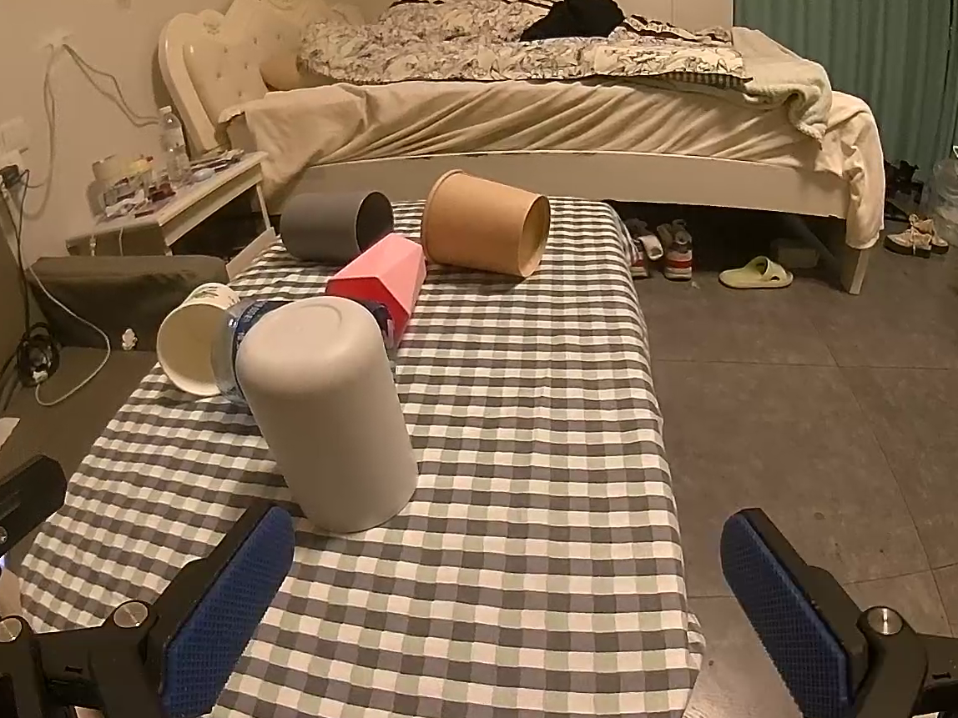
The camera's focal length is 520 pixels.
Looking from the camera, where would a wedge on the brown paper cup seen at (475, 221) stop it from drifting sideways into the grey cup seen at (331, 228), right or left?
(a) right
(b) left
Answer: (b)
To carry something from the grey cup seen at (331, 228) over to the brown paper cup seen at (475, 221), which direction in the camera image does the arm travel, left or right?
(a) right
(b) left
Answer: (a)
